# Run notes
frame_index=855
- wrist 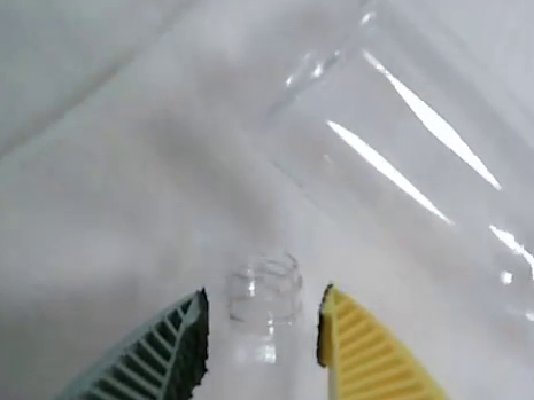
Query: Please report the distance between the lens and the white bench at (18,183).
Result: Approximately 5.3 inches.
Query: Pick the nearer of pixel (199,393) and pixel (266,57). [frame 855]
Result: The closer one is pixel (266,57).
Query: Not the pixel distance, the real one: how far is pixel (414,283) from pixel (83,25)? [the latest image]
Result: My estimate is 4.2 inches.
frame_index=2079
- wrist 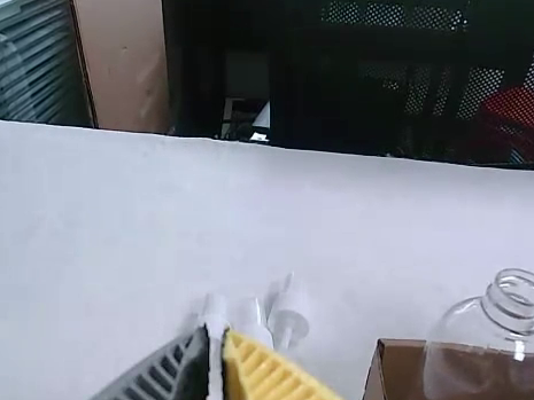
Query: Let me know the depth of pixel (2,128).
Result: 21.0 inches from the camera.
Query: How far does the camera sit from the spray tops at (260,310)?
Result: I'd say 12.4 inches.
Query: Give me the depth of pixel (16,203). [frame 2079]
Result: Looks like 16.5 inches.
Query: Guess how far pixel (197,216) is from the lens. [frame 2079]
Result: It's about 16.1 inches away.
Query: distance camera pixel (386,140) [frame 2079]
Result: Approximately 30.3 inches.
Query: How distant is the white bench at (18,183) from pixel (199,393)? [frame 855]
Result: ~3.1 inches
